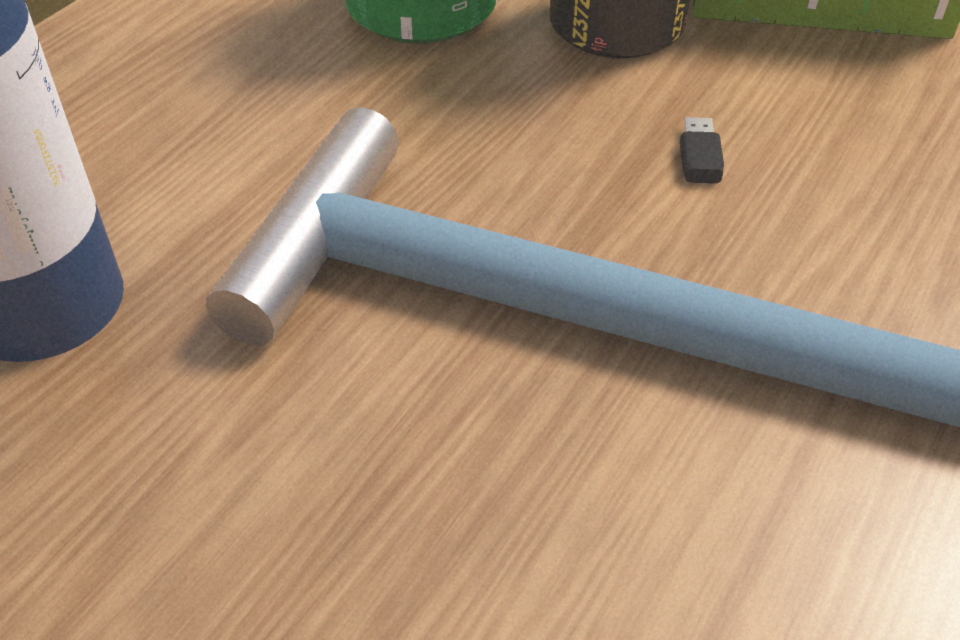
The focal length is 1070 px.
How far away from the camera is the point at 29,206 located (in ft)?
1.101

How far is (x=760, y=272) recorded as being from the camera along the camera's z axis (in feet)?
1.338

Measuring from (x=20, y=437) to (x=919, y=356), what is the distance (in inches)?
11.70

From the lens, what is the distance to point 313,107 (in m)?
0.477

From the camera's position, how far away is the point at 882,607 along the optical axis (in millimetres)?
315

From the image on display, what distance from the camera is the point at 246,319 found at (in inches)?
14.67

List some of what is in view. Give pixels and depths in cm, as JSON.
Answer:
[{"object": "USB stick", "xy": [701, 151], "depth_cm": 44.3}]

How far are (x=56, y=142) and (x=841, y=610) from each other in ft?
0.917

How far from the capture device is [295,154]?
1.493 ft

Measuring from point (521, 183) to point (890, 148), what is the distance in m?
0.161

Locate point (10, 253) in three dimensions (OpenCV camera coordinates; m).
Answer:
(-0.150, -0.021, 0.342)

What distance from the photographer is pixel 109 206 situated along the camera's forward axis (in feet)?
1.420

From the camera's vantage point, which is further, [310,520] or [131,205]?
[131,205]

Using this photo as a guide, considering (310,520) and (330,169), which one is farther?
(330,169)

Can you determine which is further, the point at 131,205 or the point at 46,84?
the point at 131,205

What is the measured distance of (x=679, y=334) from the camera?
0.365 m

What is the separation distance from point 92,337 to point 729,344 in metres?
0.225

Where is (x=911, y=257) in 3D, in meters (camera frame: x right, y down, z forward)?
(0.167, -0.024, 0.413)
